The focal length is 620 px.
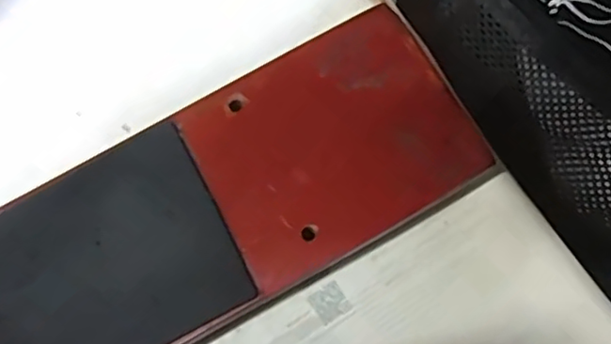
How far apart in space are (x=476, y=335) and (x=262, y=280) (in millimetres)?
88

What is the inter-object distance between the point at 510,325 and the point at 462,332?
0.065ft

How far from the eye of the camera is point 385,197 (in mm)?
235

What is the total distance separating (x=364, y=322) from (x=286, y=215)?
0.179 feet

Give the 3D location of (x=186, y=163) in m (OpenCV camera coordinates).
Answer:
(-0.046, -0.003, 0.244)

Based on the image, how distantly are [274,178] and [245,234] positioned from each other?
2.4 cm

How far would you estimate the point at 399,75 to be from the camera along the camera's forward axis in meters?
0.248

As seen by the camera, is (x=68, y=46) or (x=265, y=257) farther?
(x=68, y=46)

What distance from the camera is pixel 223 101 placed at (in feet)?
0.831

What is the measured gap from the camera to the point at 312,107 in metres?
0.248

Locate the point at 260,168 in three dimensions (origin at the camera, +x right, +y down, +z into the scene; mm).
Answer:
(-17, -1, 242)

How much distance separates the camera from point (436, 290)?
0.245 metres

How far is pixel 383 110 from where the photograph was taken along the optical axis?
0.800ft

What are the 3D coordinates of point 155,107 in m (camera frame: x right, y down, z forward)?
(-0.087, -0.037, 0.370)

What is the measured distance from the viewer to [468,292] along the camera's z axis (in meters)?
0.246

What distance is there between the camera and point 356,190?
0.236 m

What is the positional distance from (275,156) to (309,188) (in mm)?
19

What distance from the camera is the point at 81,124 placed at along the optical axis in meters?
0.348

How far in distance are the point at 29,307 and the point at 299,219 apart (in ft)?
0.349

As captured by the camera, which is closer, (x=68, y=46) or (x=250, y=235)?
(x=250, y=235)
